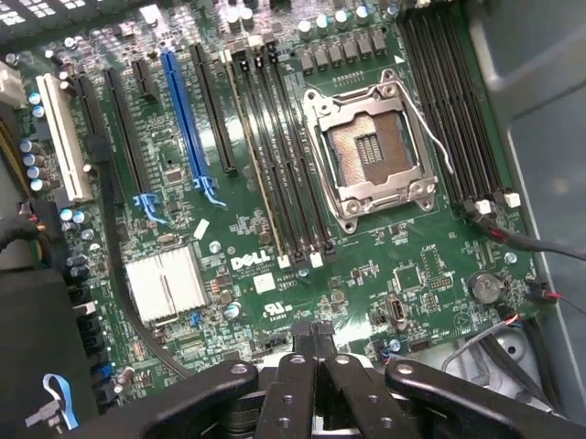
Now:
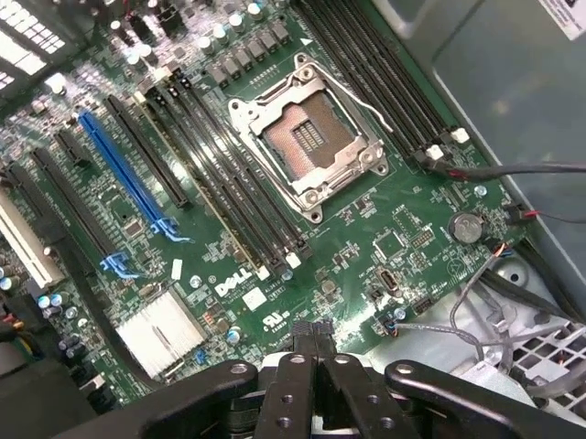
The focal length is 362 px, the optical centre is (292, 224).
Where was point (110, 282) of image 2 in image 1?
[134, 218]
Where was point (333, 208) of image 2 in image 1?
[368, 225]
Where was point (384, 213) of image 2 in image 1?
[413, 246]
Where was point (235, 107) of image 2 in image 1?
[311, 97]
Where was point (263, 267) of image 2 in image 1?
[285, 256]
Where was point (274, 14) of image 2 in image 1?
[378, 23]
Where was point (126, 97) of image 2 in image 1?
[212, 51]
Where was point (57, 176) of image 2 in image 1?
[120, 101]
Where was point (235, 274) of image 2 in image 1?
[254, 254]
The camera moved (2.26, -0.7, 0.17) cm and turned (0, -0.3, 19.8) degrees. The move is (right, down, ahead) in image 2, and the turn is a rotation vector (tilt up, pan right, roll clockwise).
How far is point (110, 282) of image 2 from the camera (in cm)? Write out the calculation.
Same point in image 1: (134, 218)
Lens distortion: small
Without the rotation = (134, 218) rotated by (0, 0.3, -19.8) degrees = (144, 271)
Disparity in x = 144 - 110 = 34 px
Pixels from centre = 144 - 292 = -148 px
Depth = (focal length · move right - pixels from centre · move ahead) / disparity = (362 · 2.26 - (-148) · 0.17) / 34 = (818.12 - (-25.16)) / 34 = 843.28 / 34 = 24.8 cm
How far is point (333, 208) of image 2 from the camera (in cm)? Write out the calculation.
Same point in image 1: (368, 225)
Lens distortion: small
Without the rotation = (368, 225) rotated by (0, 0.3, -19.8) degrees = (366, 199)
Disparity in x = 366 - 333 = 33 px
Pixels from centre = 366 - 292 = 74 px
Depth = (focal length · move right - pixels from centre · move ahead) / disparity = (362 · 2.26 - 74 · 0.17) / 33 = (818.12 - 12.58) / 33 = 805.54 / 33 = 24.4 cm
